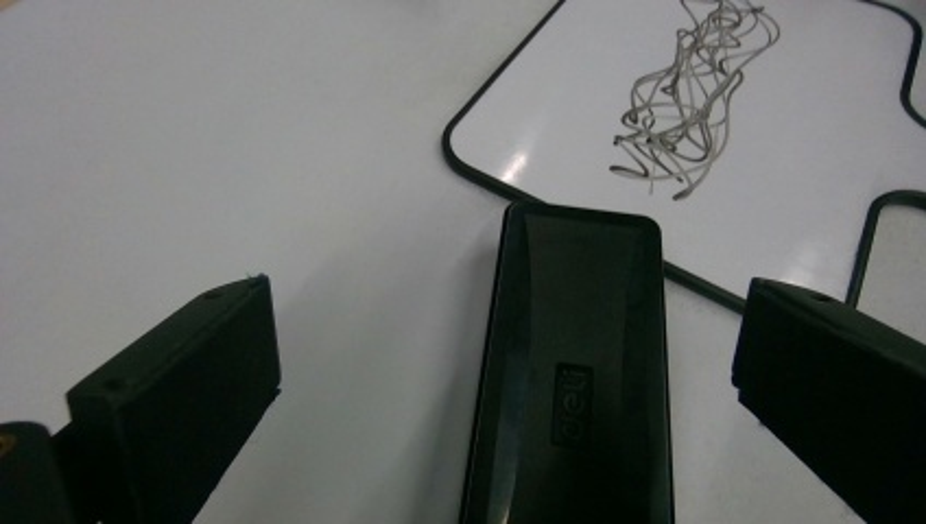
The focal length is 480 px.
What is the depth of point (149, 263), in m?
0.178
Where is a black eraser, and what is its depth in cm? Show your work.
Location: (573, 361)
Opposite edges: (483, 362), (665, 362)
Apparent size = 665 - 483 = 182 px
Physical size ≈ 4.9 cm
Depth = focal length × physical size / apparent size = 480 × 4.9 / 182 = 12.9 cm
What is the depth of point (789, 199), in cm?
18.3
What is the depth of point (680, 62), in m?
0.222
